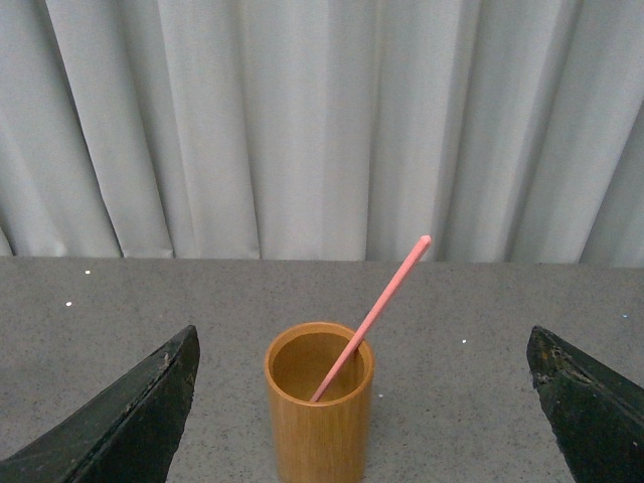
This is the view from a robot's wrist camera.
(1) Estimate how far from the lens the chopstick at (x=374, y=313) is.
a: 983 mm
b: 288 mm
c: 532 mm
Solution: b
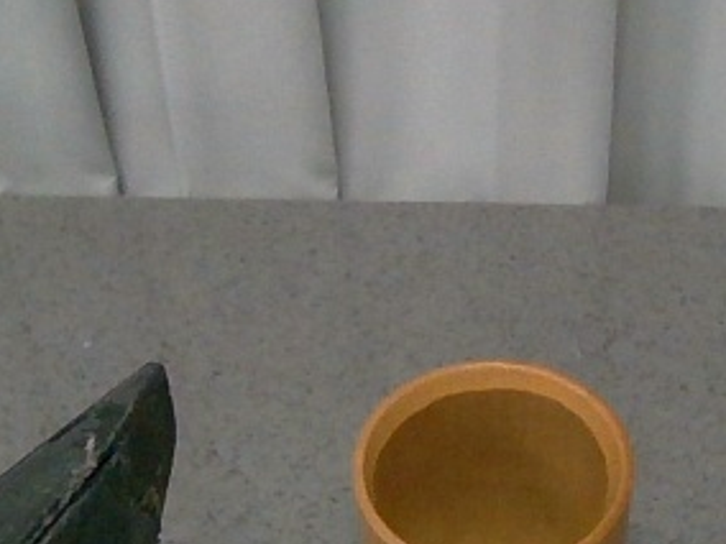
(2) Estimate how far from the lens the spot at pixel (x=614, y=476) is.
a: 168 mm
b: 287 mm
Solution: b
